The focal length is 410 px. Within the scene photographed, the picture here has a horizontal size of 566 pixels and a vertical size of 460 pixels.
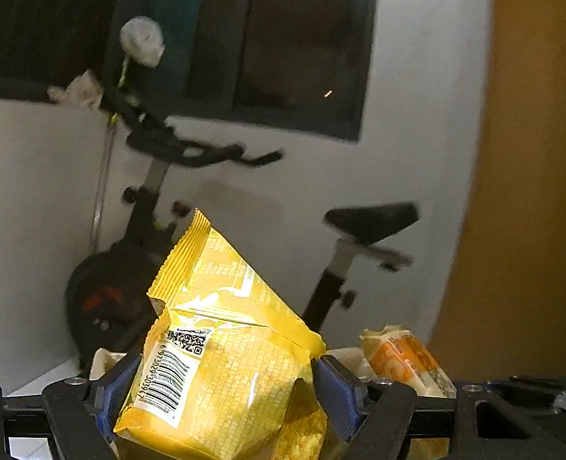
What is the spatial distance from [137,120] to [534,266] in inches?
38.74

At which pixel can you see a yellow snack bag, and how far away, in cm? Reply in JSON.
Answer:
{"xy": [219, 387], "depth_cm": 11.8}

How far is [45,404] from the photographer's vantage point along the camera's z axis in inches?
3.04

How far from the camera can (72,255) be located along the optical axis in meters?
1.293

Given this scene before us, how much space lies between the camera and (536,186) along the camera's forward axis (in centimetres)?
59.3

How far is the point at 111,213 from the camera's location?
1.396 metres

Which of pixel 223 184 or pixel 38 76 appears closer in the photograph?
pixel 38 76

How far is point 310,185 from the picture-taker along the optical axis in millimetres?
1340

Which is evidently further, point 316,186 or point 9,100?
point 316,186

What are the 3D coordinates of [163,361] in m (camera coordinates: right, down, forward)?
(-0.036, 0.040, 0.117)

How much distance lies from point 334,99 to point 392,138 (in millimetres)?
246

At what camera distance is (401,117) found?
1.219 m

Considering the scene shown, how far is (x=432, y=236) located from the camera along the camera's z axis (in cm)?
120.7

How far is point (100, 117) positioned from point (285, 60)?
0.676 m

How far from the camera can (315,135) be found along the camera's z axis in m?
1.332

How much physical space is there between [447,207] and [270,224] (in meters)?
0.580

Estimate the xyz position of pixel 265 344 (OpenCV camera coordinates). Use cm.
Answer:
(-0.5, 3.8, 13.4)

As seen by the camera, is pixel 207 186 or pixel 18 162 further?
pixel 207 186
